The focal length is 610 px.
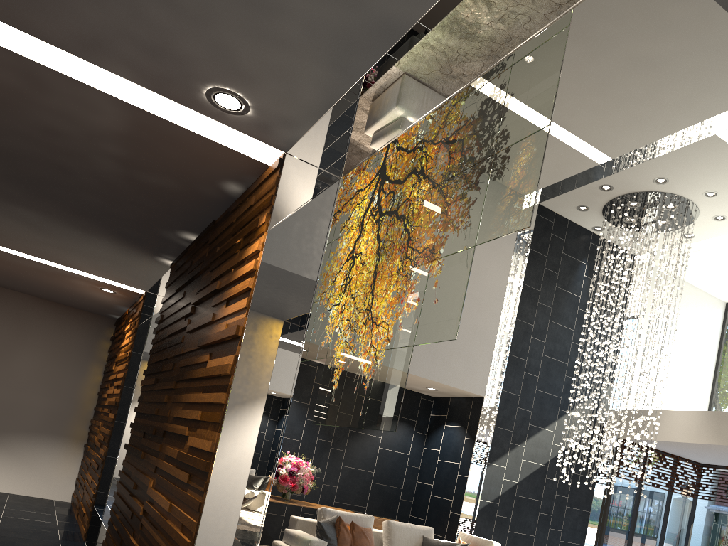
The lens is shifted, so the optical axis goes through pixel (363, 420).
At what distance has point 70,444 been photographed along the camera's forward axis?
902 cm

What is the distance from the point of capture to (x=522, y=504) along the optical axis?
31.1 feet

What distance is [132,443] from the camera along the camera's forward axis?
5106 millimetres

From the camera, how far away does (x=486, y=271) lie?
29.6ft

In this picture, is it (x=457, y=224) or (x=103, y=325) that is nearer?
(x=457, y=224)

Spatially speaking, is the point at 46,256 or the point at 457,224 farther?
the point at 46,256

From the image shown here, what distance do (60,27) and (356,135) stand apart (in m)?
1.21

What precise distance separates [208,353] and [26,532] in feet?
14.2

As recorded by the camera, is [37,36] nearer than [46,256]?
Yes

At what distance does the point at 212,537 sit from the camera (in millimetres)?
2858

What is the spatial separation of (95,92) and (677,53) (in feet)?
18.6

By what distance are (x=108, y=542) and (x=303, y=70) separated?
13.3 feet

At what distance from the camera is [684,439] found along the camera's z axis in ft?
30.6

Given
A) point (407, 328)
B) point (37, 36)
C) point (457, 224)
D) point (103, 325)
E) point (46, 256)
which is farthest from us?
point (103, 325)

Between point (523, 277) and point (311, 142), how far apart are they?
7.11 meters

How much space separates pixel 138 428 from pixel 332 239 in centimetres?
240

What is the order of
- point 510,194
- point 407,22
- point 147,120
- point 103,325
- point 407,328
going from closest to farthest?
1. point 407,22
2. point 147,120
3. point 510,194
4. point 407,328
5. point 103,325

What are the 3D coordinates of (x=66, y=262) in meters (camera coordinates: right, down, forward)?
(-3.03, -1.61, 6.25)

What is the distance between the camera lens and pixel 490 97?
3.80 meters

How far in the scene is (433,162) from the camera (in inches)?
168

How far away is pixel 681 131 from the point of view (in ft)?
23.1

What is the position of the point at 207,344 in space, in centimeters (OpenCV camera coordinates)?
(-87, -42, 339)

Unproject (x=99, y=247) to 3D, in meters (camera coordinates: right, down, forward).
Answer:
(-2.34, -1.52, 5.41)
